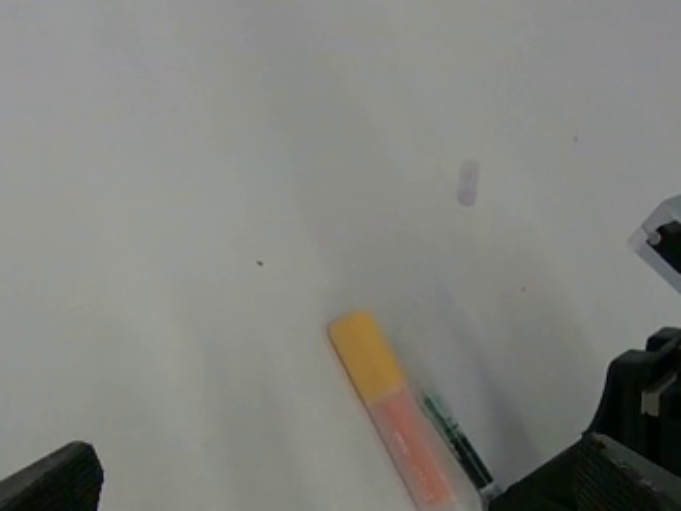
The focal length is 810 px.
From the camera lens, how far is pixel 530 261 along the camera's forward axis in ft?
1.646

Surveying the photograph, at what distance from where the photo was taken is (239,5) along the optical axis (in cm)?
49.8

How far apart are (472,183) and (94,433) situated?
0.933 feet

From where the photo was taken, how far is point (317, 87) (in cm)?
49.3

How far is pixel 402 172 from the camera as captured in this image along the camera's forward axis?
1.604 feet

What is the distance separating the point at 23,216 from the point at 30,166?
0.089ft

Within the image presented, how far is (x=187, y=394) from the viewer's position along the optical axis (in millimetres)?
358

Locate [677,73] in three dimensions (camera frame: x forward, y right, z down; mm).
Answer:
(696, 281, -150)

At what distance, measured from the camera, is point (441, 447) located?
15.70 inches

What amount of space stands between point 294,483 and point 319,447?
22mm

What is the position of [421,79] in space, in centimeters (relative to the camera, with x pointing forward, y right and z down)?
(54.0, 5.2, -11.2)

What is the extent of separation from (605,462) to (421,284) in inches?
12.70

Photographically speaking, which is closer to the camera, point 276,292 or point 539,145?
point 276,292

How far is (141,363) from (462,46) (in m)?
0.338

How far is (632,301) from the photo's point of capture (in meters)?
0.527

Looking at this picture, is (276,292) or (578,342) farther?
(578,342)

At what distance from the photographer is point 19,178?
376 millimetres

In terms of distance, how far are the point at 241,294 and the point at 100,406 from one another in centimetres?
9.1

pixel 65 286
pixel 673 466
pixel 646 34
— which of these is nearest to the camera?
pixel 673 466

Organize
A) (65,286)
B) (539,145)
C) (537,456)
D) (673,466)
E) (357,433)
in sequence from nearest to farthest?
(673,466)
(65,286)
(357,433)
(537,456)
(539,145)

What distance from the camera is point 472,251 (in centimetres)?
48.3

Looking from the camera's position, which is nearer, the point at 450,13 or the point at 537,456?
the point at 537,456

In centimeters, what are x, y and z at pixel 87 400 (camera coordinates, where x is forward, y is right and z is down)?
(33.7, -10.6, 6.1)
